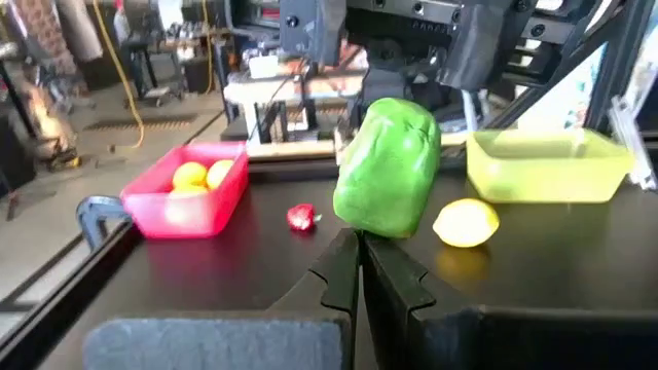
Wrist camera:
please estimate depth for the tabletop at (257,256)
Somewhere near 0.397 meters.

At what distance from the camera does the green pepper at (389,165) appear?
Depth: 0.096 meters.

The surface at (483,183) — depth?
The surface at (483,183) sits about 0.480 meters away.

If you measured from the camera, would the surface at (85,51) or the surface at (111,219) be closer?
It looks like the surface at (111,219) is nearer.

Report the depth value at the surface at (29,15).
The surface at (29,15) sits about 3.436 meters away.

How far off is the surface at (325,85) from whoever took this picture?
Roughly 1.512 meters.

